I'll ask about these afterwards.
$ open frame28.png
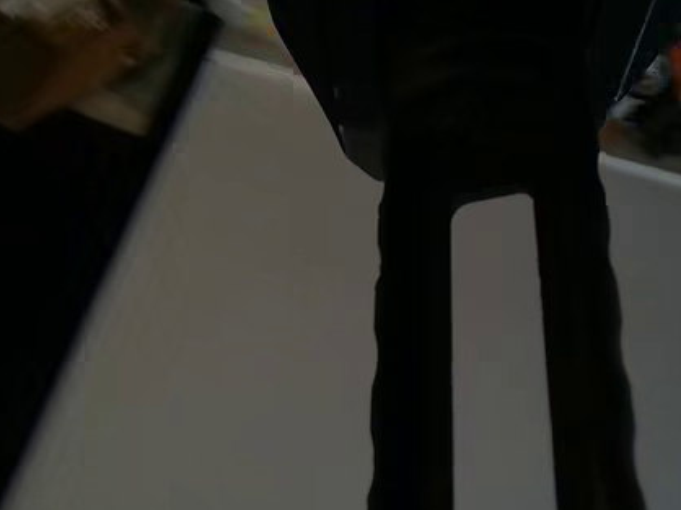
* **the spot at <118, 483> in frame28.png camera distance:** 350 millimeters
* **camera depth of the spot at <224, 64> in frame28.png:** 544 millimeters
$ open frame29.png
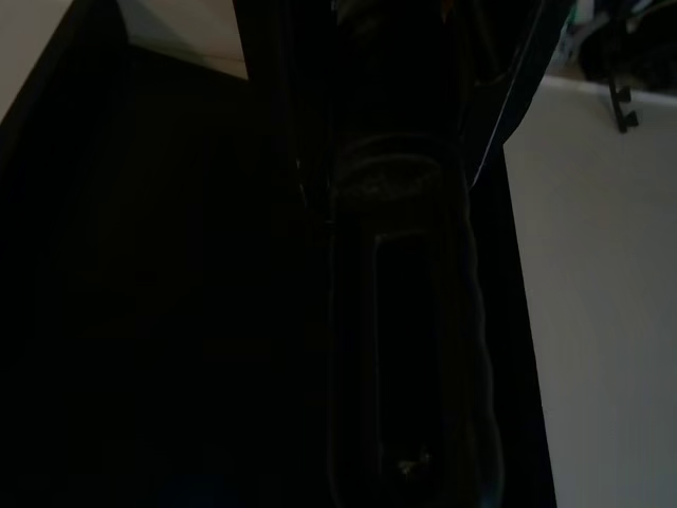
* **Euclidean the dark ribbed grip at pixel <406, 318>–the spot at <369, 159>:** 25 millimeters
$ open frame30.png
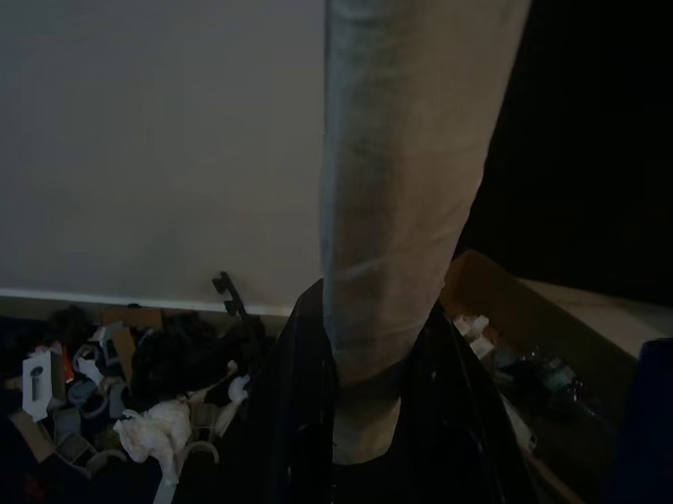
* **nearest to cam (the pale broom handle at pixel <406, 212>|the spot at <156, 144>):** The pale broom handle at pixel <406, 212>
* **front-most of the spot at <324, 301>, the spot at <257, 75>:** The spot at <324, 301>
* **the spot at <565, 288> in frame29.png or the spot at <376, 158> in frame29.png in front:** The spot at <376, 158> in frame29.png
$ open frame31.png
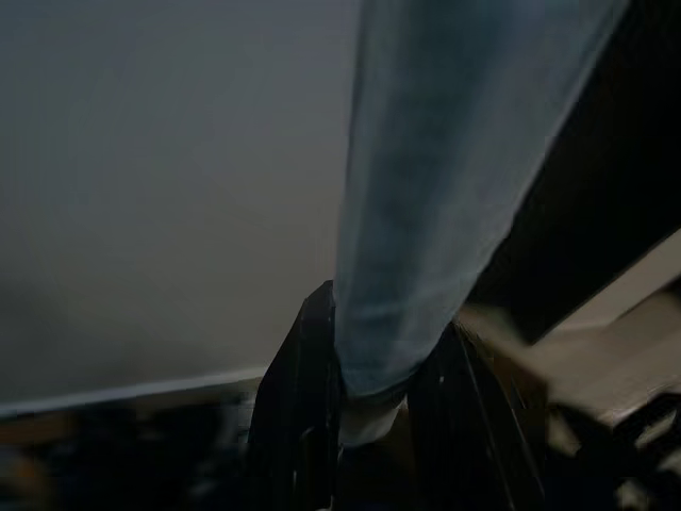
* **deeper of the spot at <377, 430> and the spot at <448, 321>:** The spot at <377, 430>
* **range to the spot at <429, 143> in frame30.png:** 55 millimeters
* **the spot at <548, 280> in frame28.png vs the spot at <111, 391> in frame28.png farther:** The spot at <111, 391> in frame28.png
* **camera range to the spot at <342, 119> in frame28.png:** 80 millimeters
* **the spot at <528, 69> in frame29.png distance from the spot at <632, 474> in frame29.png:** 484 millimeters
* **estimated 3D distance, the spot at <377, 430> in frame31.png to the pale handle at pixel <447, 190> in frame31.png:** 64 millimeters
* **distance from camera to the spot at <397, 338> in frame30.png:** 70 millimeters
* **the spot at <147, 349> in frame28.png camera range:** 395 millimeters
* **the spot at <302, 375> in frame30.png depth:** 65 millimeters
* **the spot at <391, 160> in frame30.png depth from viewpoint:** 55 millimeters
